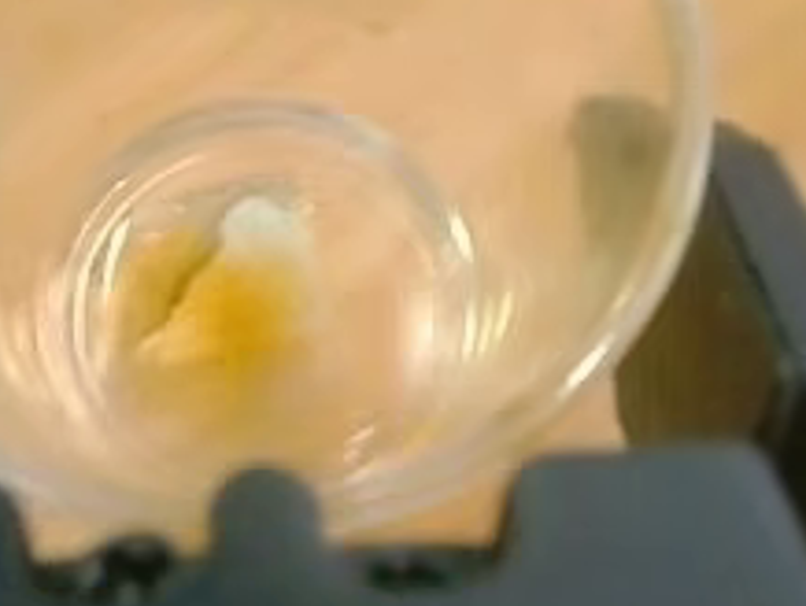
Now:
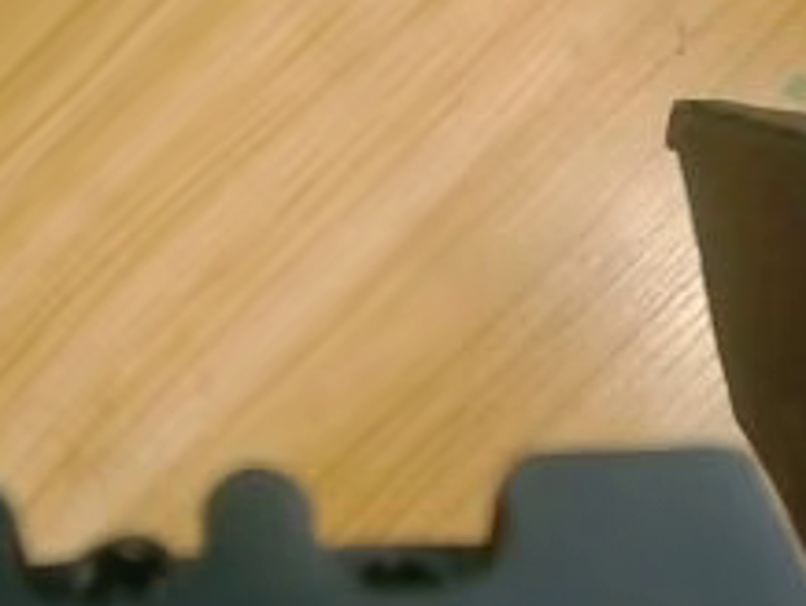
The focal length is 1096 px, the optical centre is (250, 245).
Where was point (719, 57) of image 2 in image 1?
out of view
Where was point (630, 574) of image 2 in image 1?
on the gripper
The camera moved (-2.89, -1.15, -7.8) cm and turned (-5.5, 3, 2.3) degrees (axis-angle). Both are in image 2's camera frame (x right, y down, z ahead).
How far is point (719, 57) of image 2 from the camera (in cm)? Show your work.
Same point in image 1: out of view, so can't triangulate
Depth by eye ~ 29.1 cm
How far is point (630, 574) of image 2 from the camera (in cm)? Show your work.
Same point in image 1: it moves with the camera, so can't triangulate
Depth by eye ~ 5.3 cm
